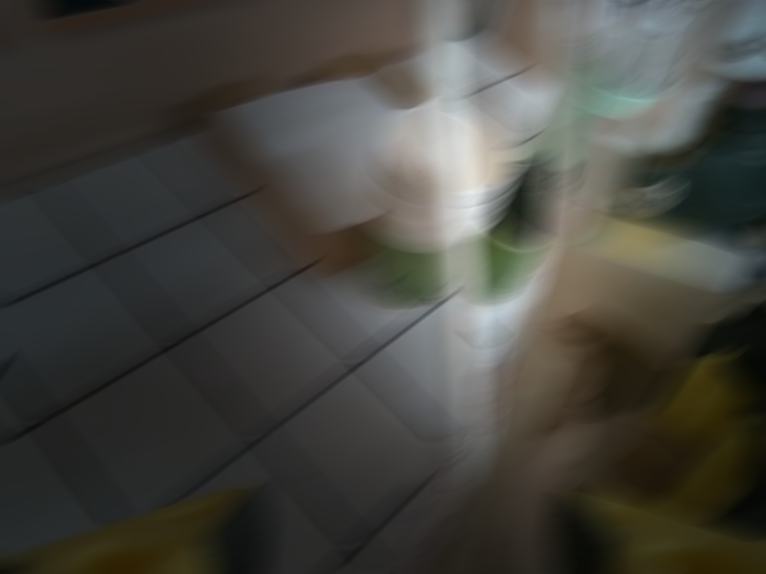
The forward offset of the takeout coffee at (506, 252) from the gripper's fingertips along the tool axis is 33 centimeters.
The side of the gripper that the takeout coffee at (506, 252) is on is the right.
